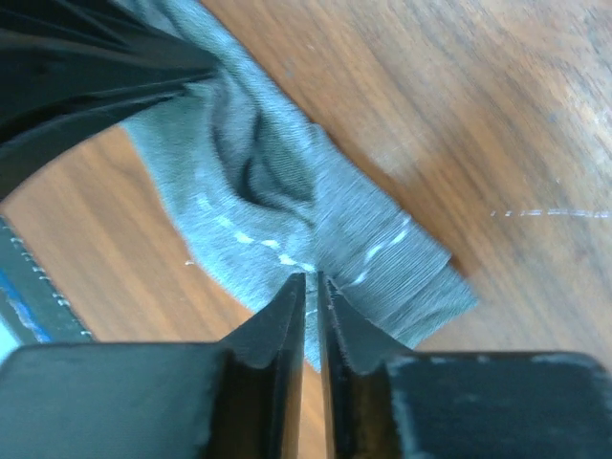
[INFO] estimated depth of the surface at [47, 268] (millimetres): 305
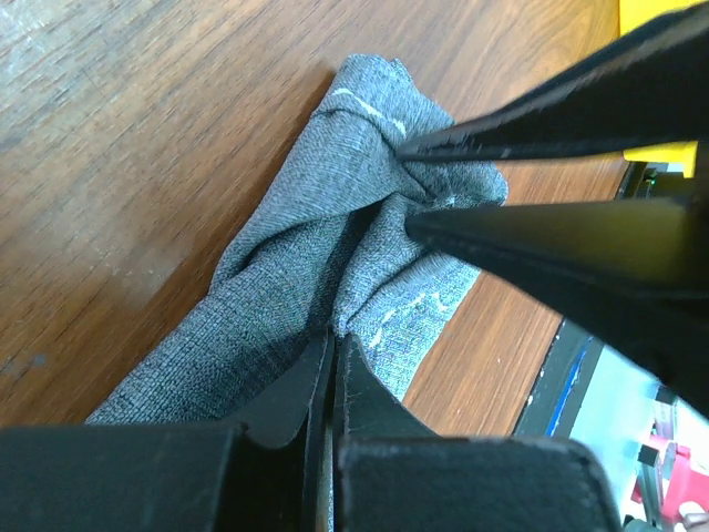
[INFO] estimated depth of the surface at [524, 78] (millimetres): 240
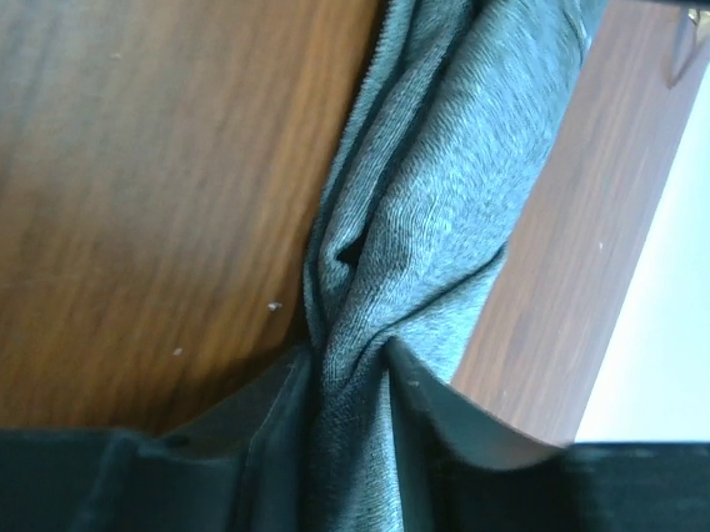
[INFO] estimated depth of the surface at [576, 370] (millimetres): 474
